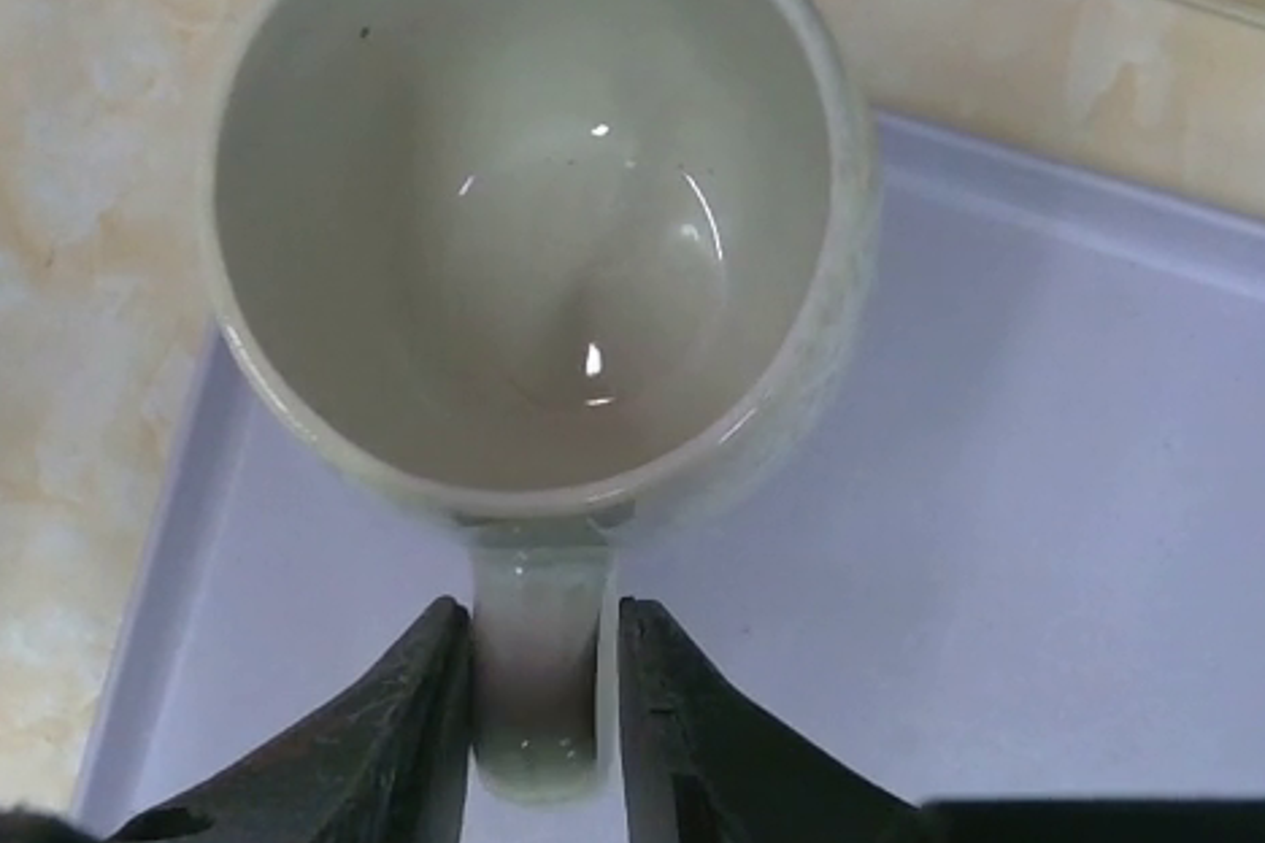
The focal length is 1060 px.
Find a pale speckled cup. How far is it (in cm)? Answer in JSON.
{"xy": [541, 185], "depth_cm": 15.7}
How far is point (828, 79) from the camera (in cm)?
11.6
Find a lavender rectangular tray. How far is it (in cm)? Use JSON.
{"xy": [1101, 536], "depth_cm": 20.0}
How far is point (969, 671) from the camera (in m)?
0.204
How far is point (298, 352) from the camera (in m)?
0.129
